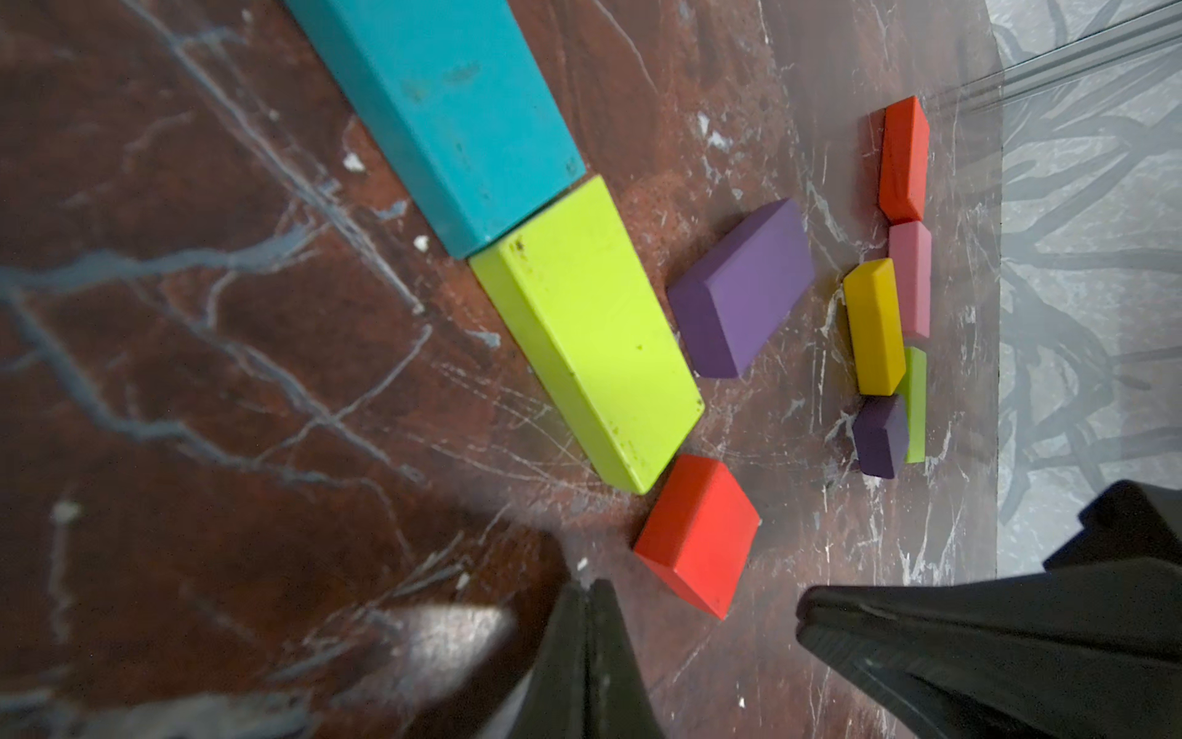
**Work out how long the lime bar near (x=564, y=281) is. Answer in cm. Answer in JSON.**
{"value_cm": 5.9}

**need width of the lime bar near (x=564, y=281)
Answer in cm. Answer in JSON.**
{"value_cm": 3.2}

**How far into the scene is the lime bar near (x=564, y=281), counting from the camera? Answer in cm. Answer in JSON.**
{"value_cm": 8.0}

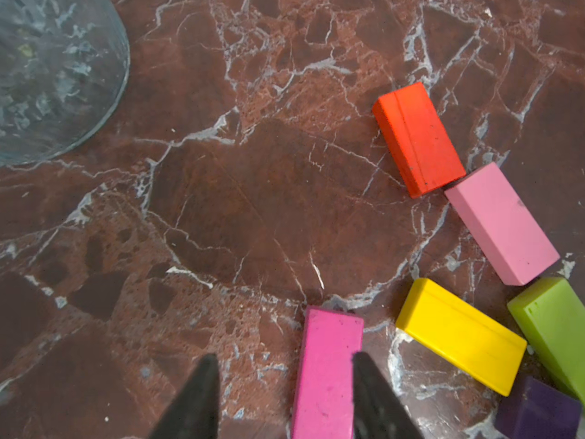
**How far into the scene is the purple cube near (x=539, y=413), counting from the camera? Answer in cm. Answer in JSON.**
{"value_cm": 15.4}

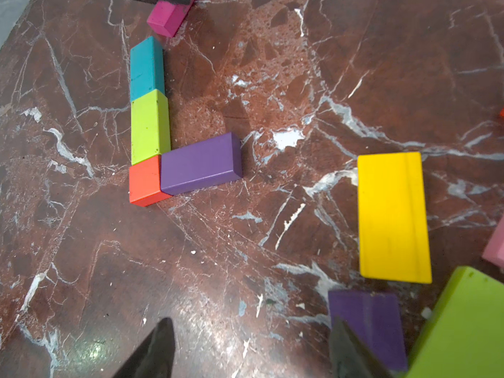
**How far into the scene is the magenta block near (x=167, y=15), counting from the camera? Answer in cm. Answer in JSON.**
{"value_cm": 23.0}

